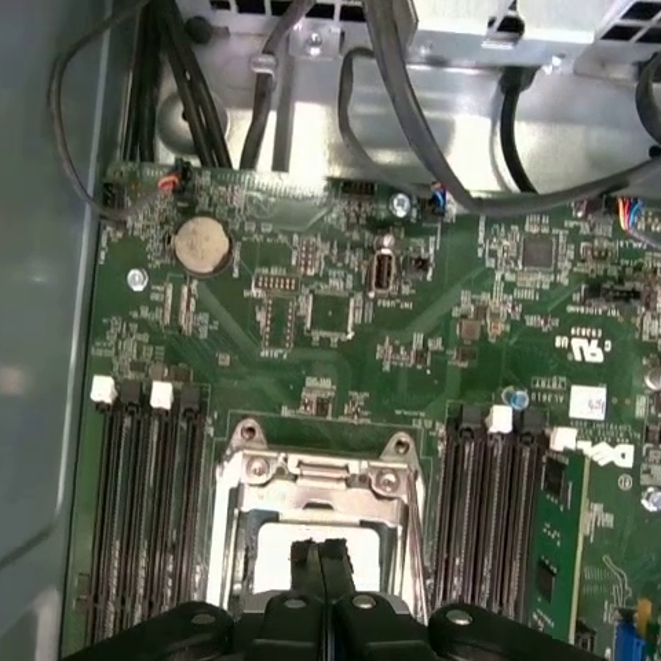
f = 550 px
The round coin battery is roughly 2.3cm across.
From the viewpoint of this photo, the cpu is 19.1cm away.
